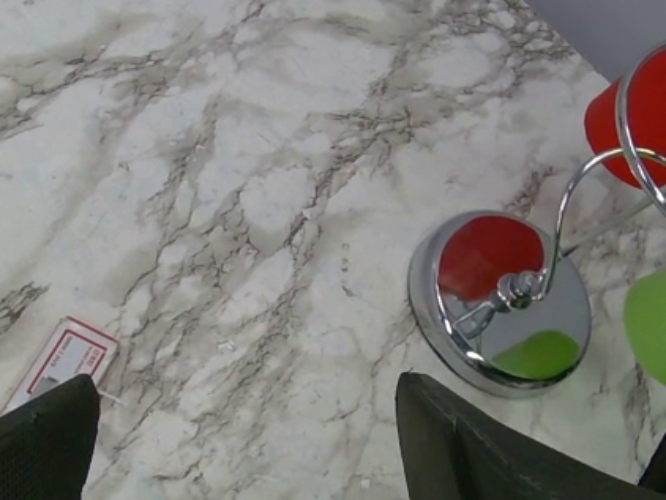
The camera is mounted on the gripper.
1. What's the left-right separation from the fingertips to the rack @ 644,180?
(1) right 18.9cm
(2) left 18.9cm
(1)
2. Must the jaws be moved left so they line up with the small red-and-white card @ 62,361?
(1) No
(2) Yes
(2)
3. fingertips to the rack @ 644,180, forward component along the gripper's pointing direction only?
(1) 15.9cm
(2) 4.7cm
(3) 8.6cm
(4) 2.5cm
(1)
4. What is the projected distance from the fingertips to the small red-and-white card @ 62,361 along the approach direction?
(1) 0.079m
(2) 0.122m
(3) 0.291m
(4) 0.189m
(2)
